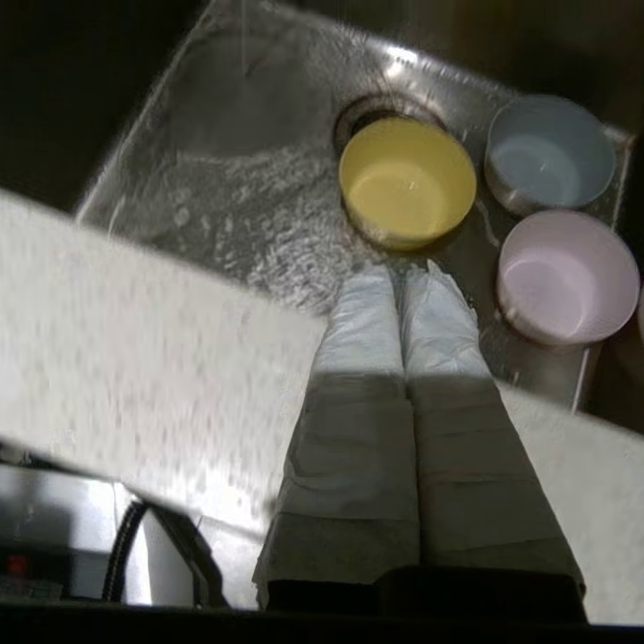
Set the gripper width for the pink bowl at (568, 276): how wide is it, in cm?
approx. 10.4cm
Tell me the distance between the camera and the pink bowl at (568, 276). (in cm)
approx. 46.1cm
How far apart, point to point, are the yellow-green bowl at (408, 182) and the pink bowl at (568, 276), in cm?
approx. 15.2cm
